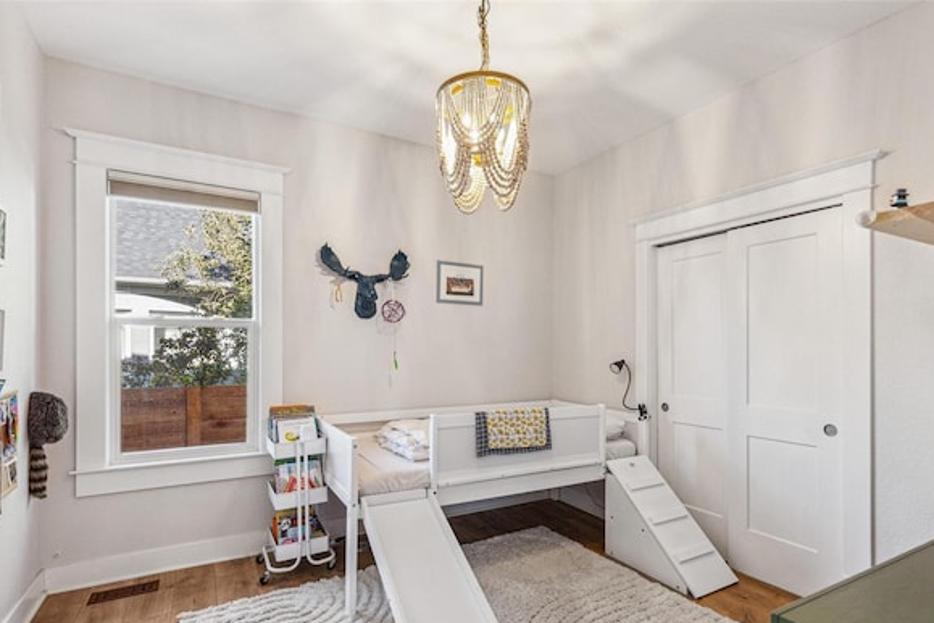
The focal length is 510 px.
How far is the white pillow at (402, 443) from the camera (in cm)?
282.8
